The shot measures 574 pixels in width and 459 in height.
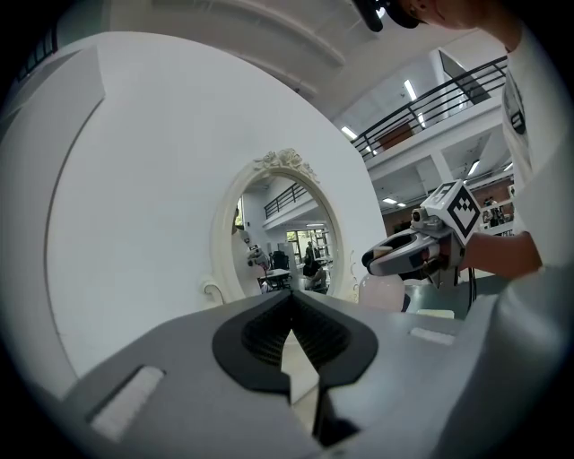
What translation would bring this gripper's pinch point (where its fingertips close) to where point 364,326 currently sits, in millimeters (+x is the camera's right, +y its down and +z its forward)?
(28, -7, -59)

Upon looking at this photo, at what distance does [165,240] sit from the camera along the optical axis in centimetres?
25.7

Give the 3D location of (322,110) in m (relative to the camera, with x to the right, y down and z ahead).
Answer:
(0.868, -3.017, 2.765)

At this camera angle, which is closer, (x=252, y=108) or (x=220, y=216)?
(x=220, y=216)

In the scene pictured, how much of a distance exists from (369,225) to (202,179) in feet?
3.04

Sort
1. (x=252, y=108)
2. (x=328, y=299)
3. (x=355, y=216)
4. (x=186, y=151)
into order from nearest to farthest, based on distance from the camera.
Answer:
(x=328, y=299) → (x=186, y=151) → (x=252, y=108) → (x=355, y=216)

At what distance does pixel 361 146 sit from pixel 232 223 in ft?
13.10

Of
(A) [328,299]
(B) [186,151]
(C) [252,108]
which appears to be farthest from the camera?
(C) [252,108]

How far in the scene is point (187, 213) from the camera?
298 mm

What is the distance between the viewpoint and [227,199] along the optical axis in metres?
0.34

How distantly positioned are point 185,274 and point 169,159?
324 millimetres

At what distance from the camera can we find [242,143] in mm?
429

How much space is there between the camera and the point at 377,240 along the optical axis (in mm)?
856

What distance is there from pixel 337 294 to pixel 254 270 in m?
0.36

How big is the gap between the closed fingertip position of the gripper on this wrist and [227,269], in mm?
247

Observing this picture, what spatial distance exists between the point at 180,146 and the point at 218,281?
40.8 cm

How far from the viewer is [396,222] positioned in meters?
5.43

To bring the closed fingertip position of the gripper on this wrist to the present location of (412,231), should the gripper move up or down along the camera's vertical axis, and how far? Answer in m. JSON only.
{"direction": "up", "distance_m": 0.047}

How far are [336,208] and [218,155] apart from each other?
1.693ft

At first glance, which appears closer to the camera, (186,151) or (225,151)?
(186,151)

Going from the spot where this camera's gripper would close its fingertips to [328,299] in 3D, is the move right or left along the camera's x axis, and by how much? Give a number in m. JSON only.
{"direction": "right", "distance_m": 0.023}

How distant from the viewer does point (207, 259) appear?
300 mm

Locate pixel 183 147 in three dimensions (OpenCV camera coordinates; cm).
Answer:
(-32.0, -24.7, 31.5)

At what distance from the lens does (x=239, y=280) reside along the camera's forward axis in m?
0.32

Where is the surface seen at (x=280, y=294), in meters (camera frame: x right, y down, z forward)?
(-0.007, 0.054, 0.103)

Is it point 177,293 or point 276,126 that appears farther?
point 276,126

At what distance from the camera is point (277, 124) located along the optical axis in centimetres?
56.0
